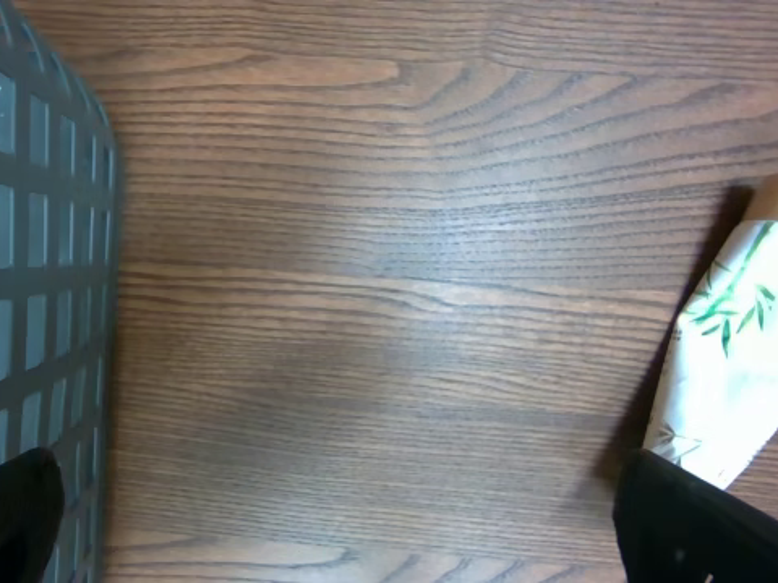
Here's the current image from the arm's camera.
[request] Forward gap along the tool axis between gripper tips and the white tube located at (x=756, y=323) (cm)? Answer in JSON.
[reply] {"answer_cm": 16.3}
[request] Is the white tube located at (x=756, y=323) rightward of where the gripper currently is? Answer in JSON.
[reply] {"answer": true}
